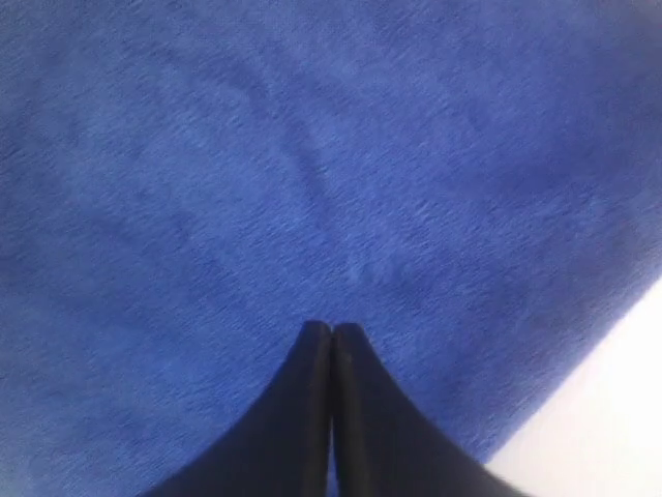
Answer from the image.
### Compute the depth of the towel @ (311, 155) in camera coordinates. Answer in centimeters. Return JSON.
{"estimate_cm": 17.3}

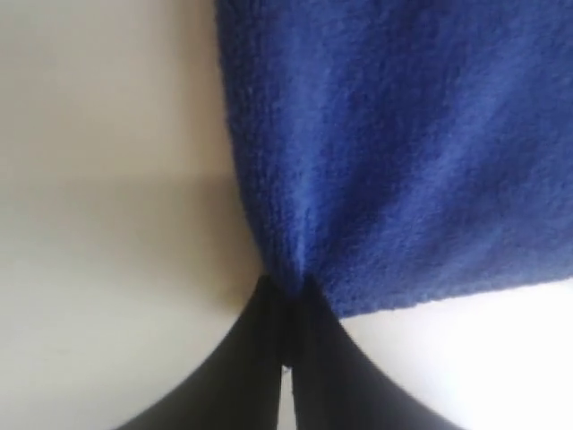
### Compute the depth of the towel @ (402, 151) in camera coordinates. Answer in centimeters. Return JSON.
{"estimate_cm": 11.3}

